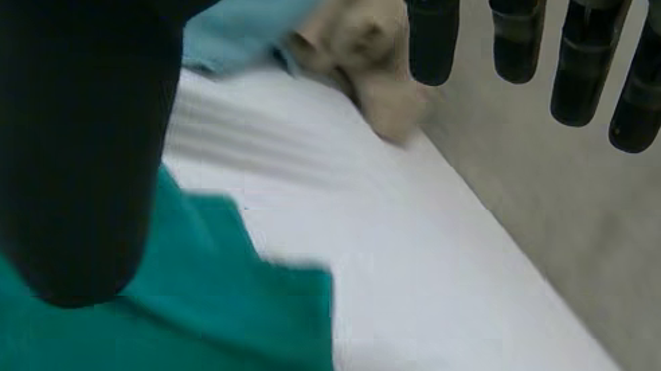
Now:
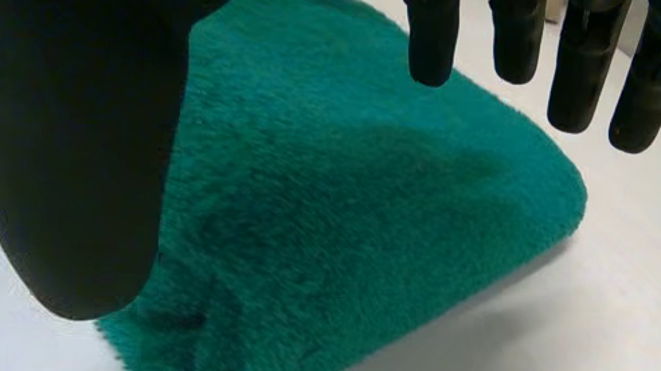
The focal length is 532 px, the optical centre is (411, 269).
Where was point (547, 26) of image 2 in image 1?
[394, 148]
